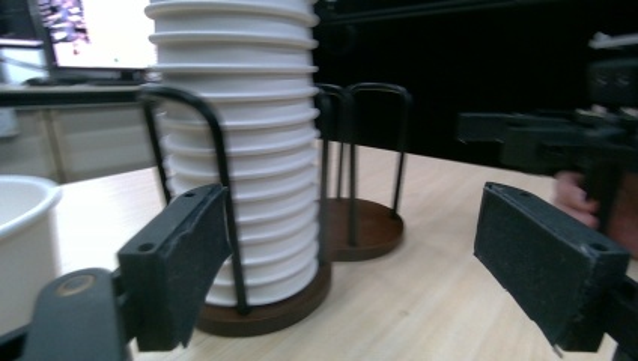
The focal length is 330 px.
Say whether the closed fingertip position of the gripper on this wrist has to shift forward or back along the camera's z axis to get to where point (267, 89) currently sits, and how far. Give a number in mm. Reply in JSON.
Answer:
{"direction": "forward", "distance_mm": 39}

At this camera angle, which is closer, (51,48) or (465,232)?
(465,232)

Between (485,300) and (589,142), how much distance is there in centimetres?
11.5

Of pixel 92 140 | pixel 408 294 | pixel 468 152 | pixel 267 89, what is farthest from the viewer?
pixel 92 140

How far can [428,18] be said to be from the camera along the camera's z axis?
44.14 inches

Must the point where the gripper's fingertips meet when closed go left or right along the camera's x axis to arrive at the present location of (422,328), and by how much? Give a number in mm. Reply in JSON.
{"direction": "right", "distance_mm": 48}

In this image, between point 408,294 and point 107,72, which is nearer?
point 408,294

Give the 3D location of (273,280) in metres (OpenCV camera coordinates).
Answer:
(-0.024, 0.055, 0.179)

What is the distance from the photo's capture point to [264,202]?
16.6 cm

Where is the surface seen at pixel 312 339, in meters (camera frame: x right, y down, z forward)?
(-0.003, 0.086, 0.175)

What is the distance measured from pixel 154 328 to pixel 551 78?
112.5 cm

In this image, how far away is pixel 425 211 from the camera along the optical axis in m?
0.34

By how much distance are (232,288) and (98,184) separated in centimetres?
35.4

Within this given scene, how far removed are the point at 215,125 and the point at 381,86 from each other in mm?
189

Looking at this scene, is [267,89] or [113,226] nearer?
[267,89]

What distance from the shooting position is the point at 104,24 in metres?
1.43

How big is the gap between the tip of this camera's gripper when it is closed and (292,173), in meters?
0.07

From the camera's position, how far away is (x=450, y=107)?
1139mm

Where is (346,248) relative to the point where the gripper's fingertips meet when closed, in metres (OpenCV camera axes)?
(0.011, 0.045, 0.134)

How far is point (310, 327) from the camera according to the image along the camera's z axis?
184mm

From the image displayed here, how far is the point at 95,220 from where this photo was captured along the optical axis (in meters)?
0.32

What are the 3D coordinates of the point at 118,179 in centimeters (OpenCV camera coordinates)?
(-27.5, 0.0, 44.7)

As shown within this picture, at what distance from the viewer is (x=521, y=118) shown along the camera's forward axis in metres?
0.27

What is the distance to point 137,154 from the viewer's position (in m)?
1.44

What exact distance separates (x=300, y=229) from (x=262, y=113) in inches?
2.70

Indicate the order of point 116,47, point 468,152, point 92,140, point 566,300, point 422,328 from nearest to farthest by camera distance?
point 566,300, point 422,328, point 468,152, point 92,140, point 116,47
